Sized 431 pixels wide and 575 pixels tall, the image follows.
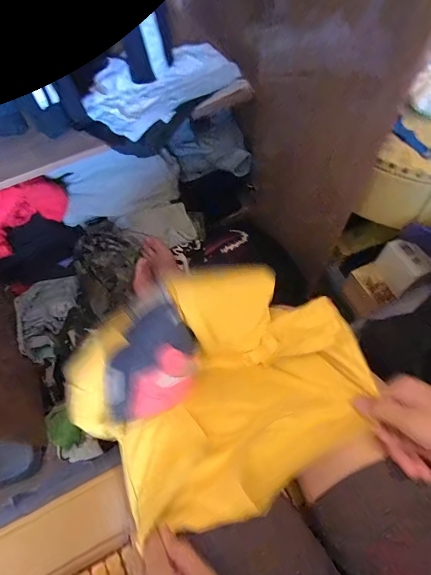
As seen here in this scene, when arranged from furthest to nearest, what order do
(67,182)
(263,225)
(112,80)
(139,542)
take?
1. (263,225)
2. (67,182)
3. (112,80)
4. (139,542)

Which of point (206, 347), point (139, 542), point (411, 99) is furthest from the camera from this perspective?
point (411, 99)

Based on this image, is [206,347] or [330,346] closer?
[330,346]

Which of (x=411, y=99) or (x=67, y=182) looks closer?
(x=411, y=99)

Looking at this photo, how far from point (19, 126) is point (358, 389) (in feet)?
2.512

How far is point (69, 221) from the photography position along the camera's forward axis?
0.972m

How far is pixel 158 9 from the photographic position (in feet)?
3.430

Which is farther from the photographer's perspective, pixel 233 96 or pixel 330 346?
pixel 233 96

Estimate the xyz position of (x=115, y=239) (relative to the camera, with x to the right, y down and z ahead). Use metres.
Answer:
(-0.276, -0.132, 0.933)

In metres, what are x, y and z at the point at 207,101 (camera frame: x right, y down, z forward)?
(-0.021, -0.472, 0.855)

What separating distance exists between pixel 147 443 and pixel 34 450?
2.179ft

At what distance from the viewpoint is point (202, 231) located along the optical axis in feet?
3.639

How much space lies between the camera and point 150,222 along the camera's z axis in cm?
96.5

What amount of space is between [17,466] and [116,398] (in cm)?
63.1

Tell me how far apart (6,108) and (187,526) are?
0.759 m

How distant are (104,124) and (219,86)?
0.979ft

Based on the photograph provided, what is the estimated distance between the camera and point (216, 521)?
12.84 inches

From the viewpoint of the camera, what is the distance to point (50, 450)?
2.963ft

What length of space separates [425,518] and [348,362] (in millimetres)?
166

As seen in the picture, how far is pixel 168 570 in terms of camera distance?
1.001ft

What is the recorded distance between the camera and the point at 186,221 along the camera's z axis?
38.68 inches

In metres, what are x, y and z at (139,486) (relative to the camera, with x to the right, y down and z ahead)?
(-0.084, 0.219, 0.371)

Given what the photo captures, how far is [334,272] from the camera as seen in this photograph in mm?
915
